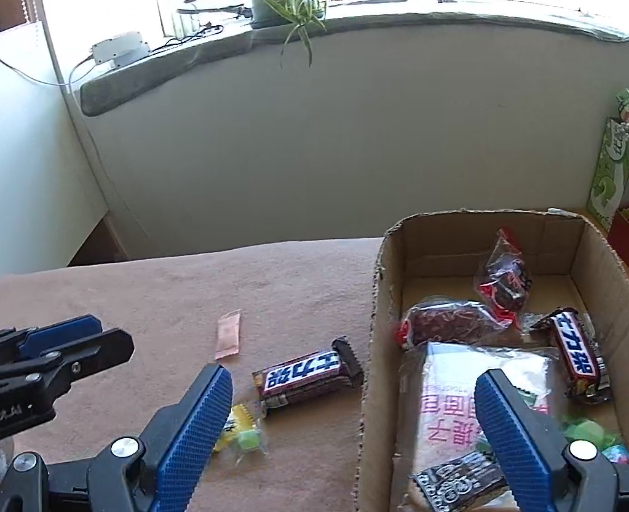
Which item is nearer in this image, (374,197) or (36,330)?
(36,330)

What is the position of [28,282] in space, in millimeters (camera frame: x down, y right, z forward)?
(32, -424, 441)

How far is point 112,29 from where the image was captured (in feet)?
2.695

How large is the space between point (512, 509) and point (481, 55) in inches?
27.55

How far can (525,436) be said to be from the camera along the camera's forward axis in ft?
0.232

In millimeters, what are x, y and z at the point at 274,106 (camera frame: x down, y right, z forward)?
(-282, -79, 678)

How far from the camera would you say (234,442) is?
221 mm

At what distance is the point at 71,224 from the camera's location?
0.727 m

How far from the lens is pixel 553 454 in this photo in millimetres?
62

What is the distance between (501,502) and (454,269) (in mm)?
205

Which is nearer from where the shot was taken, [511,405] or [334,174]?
[511,405]

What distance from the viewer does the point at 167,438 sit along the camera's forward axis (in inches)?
3.02

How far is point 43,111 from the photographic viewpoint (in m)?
0.615

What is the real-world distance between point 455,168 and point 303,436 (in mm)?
657

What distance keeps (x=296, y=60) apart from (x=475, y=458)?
66.2cm

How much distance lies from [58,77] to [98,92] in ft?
0.420

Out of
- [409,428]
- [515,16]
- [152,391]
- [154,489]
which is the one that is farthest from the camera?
[515,16]

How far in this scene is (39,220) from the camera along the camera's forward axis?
62.9 cm

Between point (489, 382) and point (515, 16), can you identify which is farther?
point (515, 16)

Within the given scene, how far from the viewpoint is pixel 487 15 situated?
1.731ft

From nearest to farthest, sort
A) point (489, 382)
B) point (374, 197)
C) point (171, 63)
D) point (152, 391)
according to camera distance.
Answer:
point (489, 382) → point (152, 391) → point (171, 63) → point (374, 197)

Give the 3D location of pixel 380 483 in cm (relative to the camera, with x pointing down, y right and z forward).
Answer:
(11.5, 3.1, 16.6)

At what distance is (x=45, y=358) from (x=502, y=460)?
184 mm
